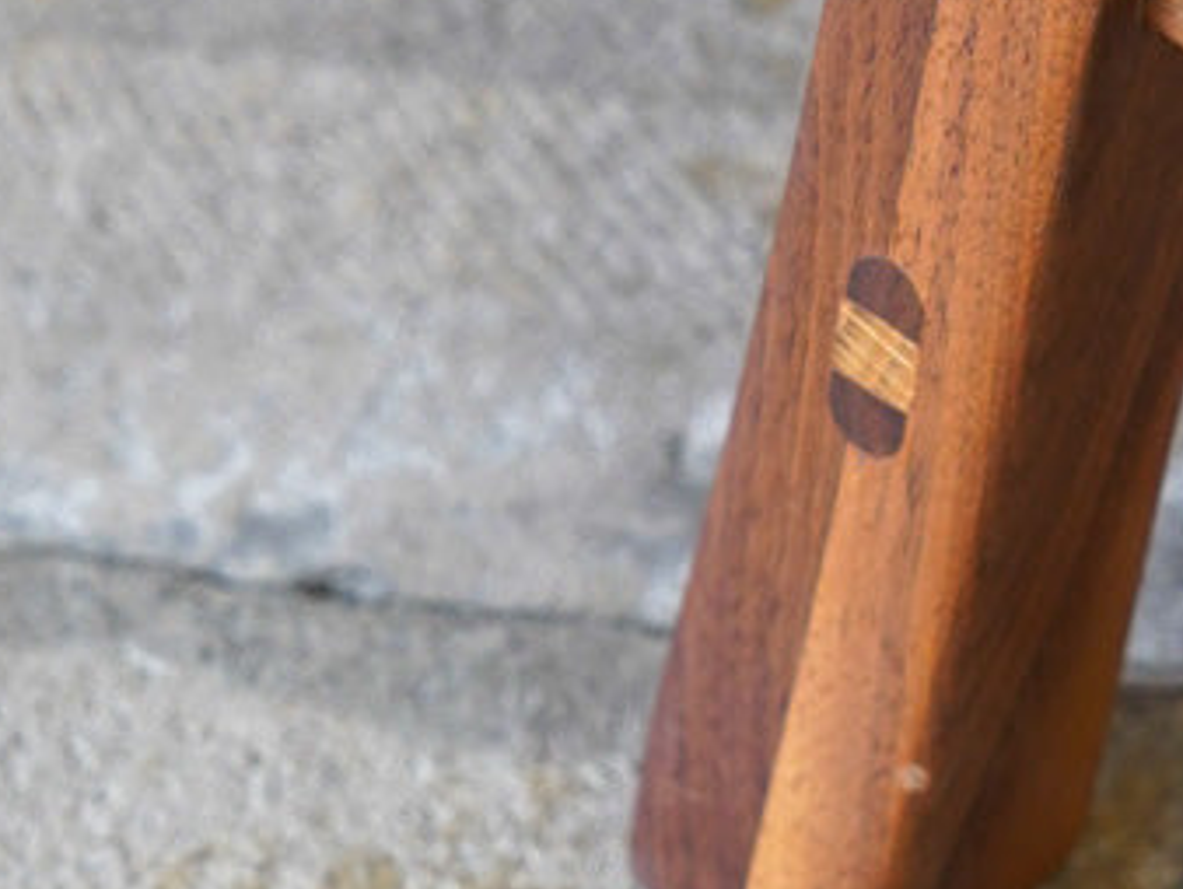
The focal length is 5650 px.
Looking through the camera, the rounded wooden element @ (876,355) is about 69 cm away.
The spot at pixel (393,36) lies at roughly 90 cm from the camera.
The spot at pixel (12,337) lies at roughly 85 cm from the camera.
From where the picture was taken, the spot at pixel (204,260) is about 86 cm away.
The camera is separated from the spot at pixel (883,47) by 67 cm.
